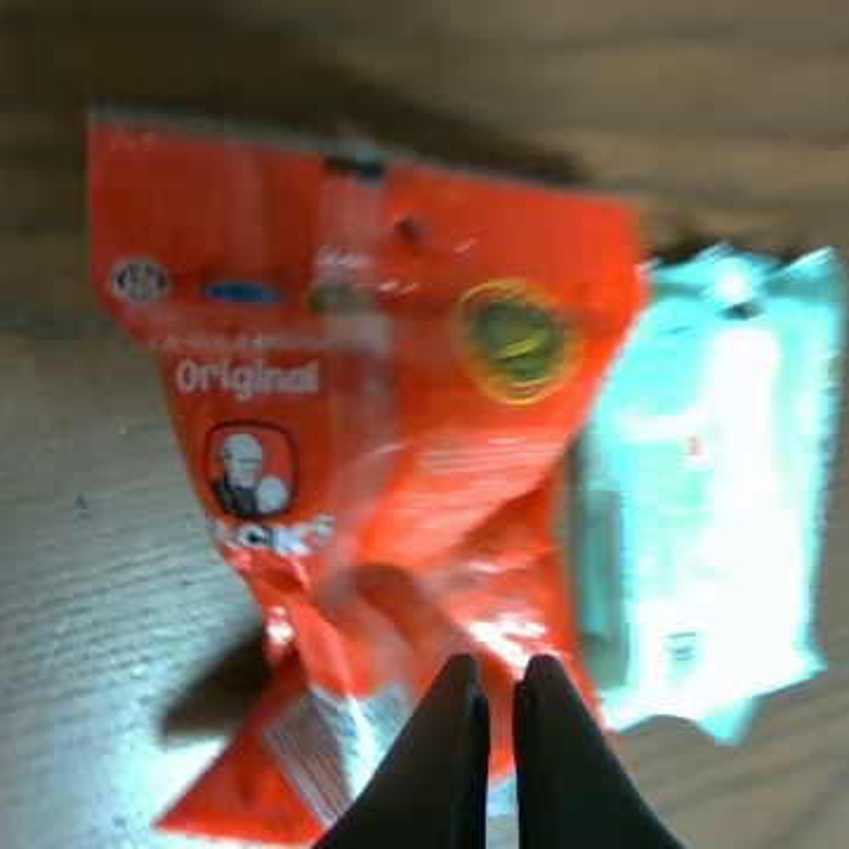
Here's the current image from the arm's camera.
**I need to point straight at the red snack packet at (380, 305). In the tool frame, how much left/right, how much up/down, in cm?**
left by 2.1; up by 2.8

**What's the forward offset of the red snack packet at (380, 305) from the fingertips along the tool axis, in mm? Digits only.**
71

